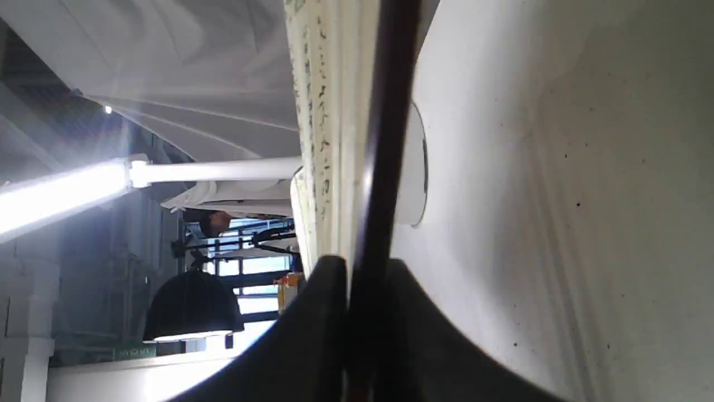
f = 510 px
Depth-wise, the spot at pixel (103,277) exceeds the spot at pixel (63,123) by 38.6 inches.
In camera coordinates, the spot at pixel (484,306) has a depth of 15.6 inches.
Along the camera's viewing axis, the spot at pixel (416,229) is 23.3 inches out.
In this photo, of the spot at pixel (536,81) and the spot at pixel (245,283), the one closer to the camera is the spot at pixel (536,81).
